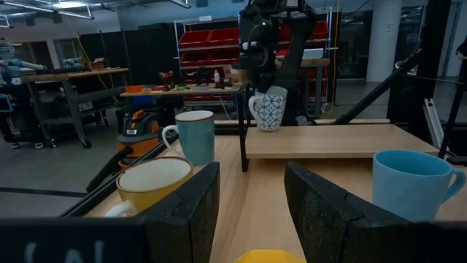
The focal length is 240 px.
The approach depth from the fingertips to the yellow mug at pixel (149, 180) is about 0.154 m.
According to the wrist camera, the yellow mug at pixel (149, 180) sits relative to the claw's center line at 0.095 m down.
The arm's lateral step to align the jaws with the yellow mug at pixel (149, 180) is 0.115 m to the left.
